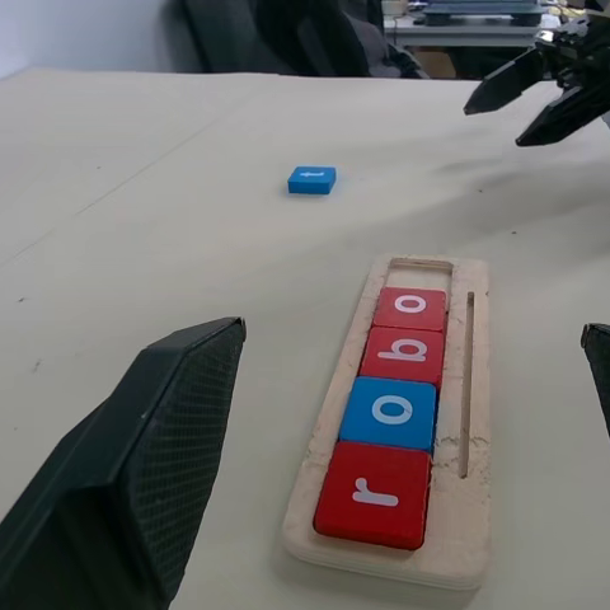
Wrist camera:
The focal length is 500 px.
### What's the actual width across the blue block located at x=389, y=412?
1.1 inches

